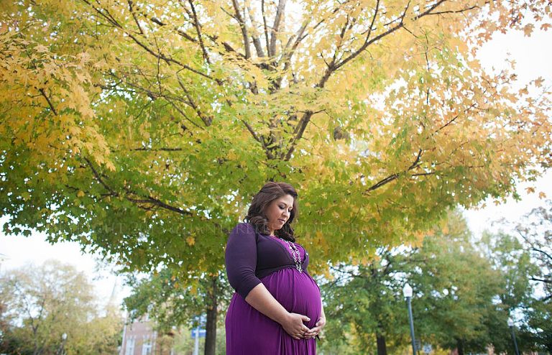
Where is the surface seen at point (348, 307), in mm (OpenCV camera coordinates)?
(2980, 5352, 16953)

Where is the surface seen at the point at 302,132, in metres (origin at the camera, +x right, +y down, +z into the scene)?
(0.36, -0.62, 5.68)

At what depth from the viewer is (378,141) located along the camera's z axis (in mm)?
6199

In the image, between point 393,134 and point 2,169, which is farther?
point 393,134

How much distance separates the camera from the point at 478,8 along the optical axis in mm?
4348

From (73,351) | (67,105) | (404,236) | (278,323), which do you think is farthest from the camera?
(73,351)

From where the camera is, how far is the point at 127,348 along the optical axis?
54.1 metres

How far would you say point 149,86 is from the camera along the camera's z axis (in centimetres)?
533

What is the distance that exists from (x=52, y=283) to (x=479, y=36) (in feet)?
107

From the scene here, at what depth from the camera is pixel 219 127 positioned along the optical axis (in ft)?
17.2

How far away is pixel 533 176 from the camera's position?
21.2 ft

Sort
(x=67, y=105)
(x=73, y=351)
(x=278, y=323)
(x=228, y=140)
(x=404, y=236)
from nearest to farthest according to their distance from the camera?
(x=278, y=323), (x=67, y=105), (x=228, y=140), (x=404, y=236), (x=73, y=351)

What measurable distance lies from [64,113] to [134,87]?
1009 millimetres

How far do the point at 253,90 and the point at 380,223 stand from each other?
297 cm

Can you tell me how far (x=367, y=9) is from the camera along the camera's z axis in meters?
4.73

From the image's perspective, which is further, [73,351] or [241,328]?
[73,351]

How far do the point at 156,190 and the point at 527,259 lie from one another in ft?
68.0

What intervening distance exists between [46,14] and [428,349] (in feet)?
66.2

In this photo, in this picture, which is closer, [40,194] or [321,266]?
[40,194]

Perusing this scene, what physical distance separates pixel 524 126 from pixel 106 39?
231 inches

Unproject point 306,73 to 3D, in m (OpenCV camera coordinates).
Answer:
(0.40, -1.36, 5.39)

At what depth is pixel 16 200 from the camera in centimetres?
575

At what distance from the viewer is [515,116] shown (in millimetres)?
5305
